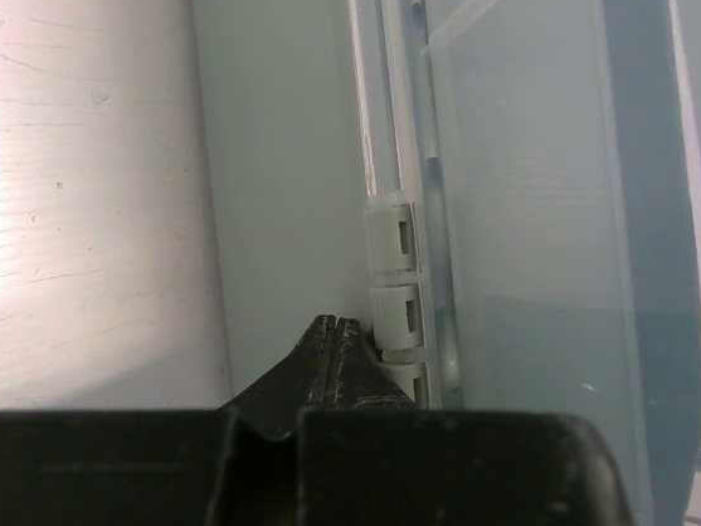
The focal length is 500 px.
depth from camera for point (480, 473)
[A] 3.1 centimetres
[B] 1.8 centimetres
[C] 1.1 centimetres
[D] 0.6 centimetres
A
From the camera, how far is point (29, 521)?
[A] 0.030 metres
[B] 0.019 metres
A
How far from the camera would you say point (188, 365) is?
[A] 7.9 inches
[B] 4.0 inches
A
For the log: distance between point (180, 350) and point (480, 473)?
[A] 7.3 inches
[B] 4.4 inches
A
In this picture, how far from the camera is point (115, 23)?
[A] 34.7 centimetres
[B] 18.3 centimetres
B
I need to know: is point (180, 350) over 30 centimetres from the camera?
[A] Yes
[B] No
B
